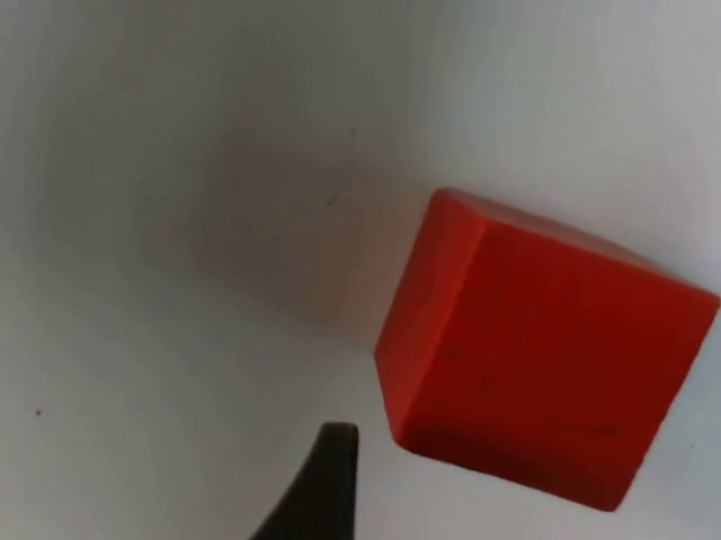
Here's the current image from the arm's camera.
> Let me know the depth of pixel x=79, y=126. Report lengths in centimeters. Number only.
16.8
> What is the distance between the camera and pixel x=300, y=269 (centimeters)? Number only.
17.8
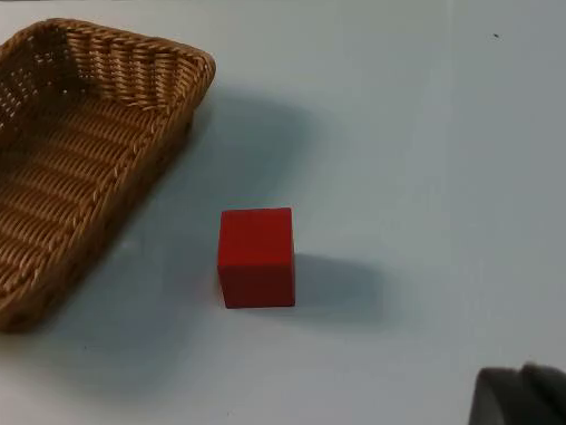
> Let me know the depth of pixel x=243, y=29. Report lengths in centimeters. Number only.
71.7
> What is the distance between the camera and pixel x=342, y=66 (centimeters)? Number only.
66.0
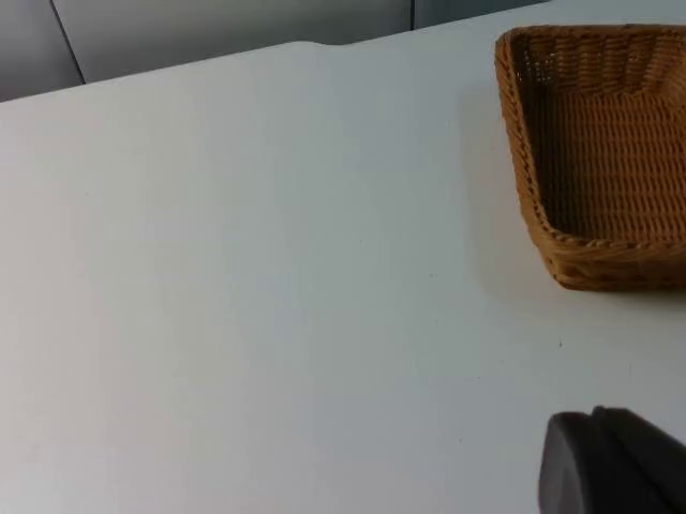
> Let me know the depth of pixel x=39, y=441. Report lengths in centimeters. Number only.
44.5
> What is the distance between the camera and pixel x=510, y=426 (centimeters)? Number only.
43.3
